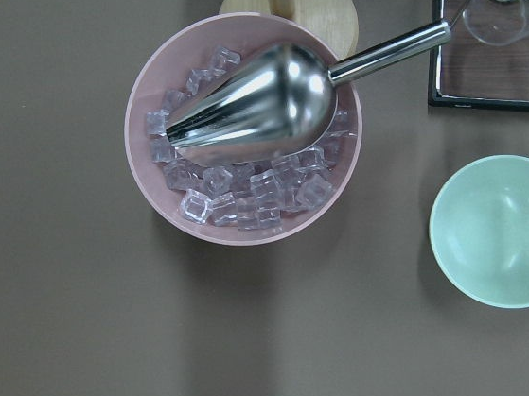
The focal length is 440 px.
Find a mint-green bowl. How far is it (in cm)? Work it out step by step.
Pixel: (508, 220)
Opposite edges: (507, 155), (507, 307)
Size in the image = 307 − 155 = 152 px
True size ≈ 13.5 cm
Distance = focal length × true size / size in the image = 440 × 13.5 / 152 = 39.1 cm
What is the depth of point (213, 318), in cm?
44.6
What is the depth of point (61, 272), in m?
0.458
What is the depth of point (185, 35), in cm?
37.9
